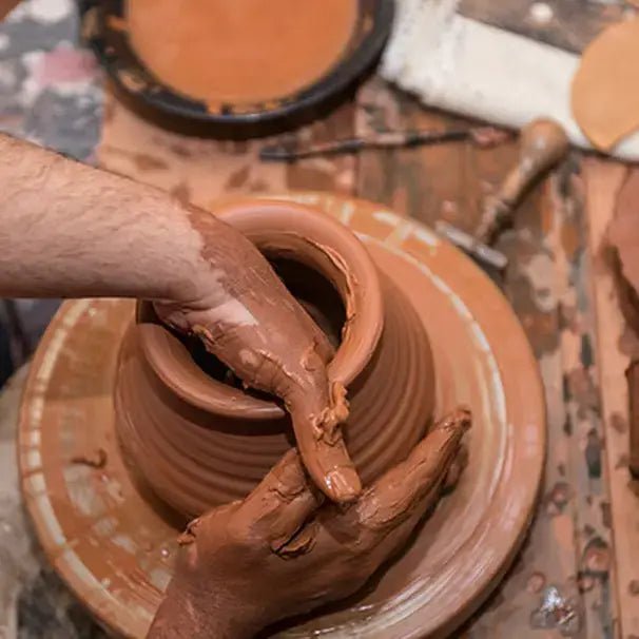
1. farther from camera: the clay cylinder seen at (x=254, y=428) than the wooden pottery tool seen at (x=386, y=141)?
No.
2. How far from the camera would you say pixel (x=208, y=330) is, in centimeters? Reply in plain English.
Pixel (x=208, y=330) sits 69.1 cm from the camera.
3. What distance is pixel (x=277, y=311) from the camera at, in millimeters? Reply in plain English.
In this image, the depth of pixel (x=277, y=311) is roughly 691 mm.
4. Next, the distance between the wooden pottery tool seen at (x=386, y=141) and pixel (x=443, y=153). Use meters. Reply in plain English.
The direct distance between the wooden pottery tool seen at (x=386, y=141) and pixel (x=443, y=153) works out to 0.039 m.
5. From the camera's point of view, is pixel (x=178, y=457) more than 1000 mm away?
No.
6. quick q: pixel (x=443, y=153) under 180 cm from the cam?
Yes.
